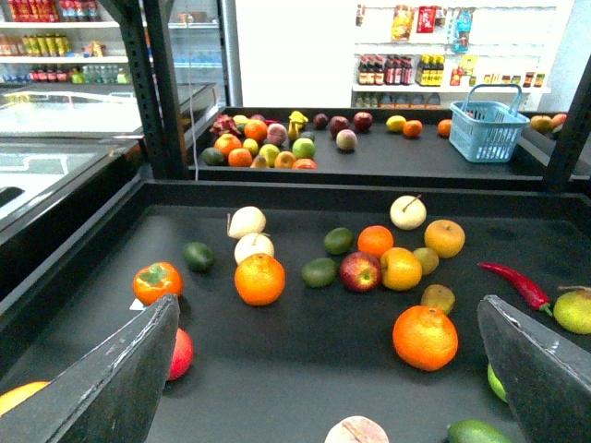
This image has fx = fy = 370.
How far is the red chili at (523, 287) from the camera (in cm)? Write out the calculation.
Real span ≈ 13.9 cm
Edges: (491, 263), (548, 307)
Span in the image = √((548 - 491)² + (307 - 263)²) = 72 px
Depth = focal length · real span / span in the image = 370 · 13.9 / 72 = 71.4 cm
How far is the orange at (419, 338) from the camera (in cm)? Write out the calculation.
Real span ≈ 9.6 cm
Edges: (392, 338), (457, 338)
Span in the image = 457 - 392 = 65 px
Depth = focal length · real span / span in the image = 370 · 9.6 / 65 = 54.6 cm
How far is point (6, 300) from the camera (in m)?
0.613
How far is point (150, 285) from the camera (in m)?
0.675
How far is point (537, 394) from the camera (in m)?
0.079
